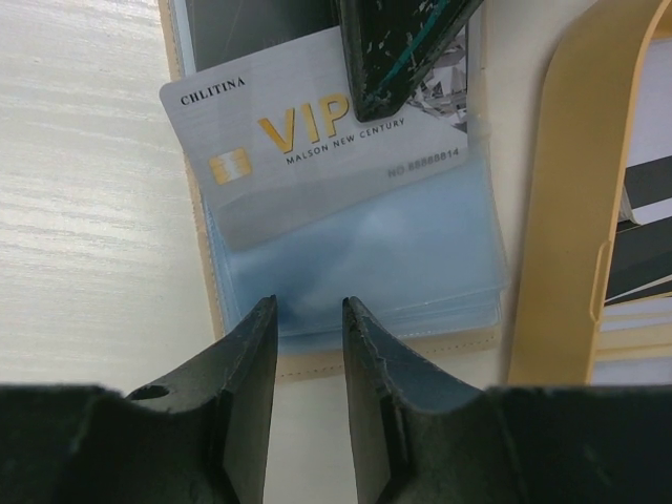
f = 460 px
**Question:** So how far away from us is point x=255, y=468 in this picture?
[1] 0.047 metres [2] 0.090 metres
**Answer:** [2] 0.090 metres

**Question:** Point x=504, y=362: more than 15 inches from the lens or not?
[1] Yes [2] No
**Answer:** [2] No

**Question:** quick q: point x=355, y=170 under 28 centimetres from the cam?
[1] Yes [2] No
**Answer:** [1] Yes

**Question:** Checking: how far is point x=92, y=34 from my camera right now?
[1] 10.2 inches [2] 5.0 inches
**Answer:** [2] 5.0 inches

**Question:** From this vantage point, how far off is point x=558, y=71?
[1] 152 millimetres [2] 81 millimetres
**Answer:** [1] 152 millimetres

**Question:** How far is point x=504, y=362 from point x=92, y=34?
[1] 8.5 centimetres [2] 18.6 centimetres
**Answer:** [2] 18.6 centimetres

